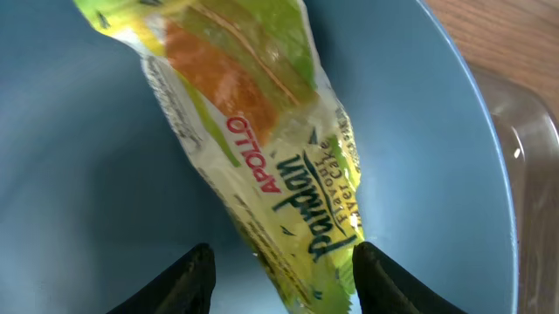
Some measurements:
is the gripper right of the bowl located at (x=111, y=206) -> yes
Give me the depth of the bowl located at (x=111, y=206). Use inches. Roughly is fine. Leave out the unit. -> 4
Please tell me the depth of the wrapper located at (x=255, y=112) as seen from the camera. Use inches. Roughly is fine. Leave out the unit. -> 4
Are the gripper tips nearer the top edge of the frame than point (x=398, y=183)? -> no
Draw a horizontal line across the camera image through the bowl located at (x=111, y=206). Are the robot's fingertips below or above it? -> below
